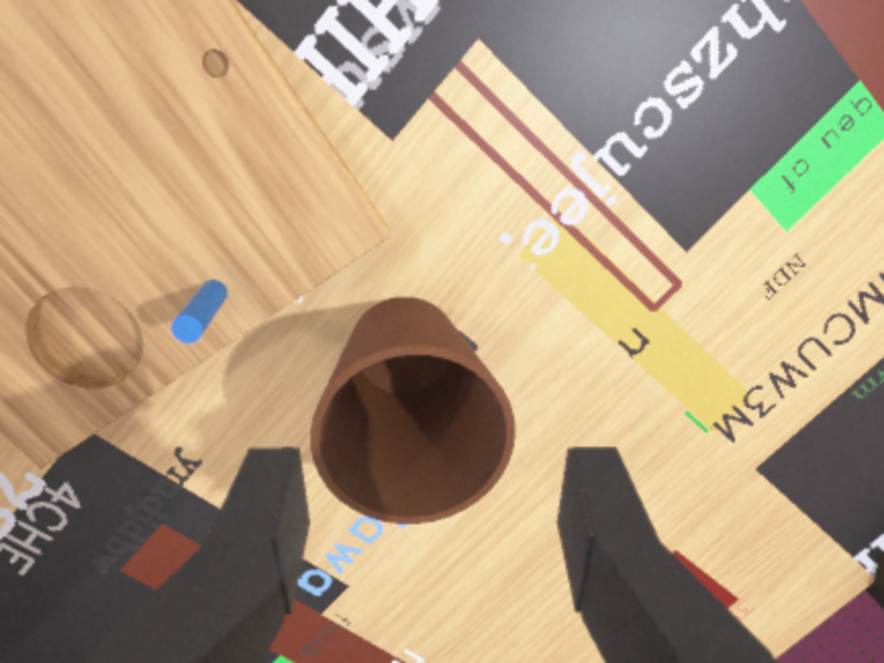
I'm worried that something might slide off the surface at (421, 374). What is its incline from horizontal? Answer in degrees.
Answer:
1°
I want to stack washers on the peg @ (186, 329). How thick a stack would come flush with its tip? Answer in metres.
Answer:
0.040 metres
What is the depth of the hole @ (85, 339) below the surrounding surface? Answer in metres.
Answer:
0.011 metres
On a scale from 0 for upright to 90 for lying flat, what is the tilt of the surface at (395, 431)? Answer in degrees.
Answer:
8°
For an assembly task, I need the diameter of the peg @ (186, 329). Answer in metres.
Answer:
0.010 metres
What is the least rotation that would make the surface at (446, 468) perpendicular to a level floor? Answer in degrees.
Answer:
8°
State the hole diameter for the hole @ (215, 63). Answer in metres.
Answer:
0.009 metres
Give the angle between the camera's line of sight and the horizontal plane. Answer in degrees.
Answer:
68°
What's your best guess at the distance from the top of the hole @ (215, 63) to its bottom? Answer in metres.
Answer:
0.005 metres
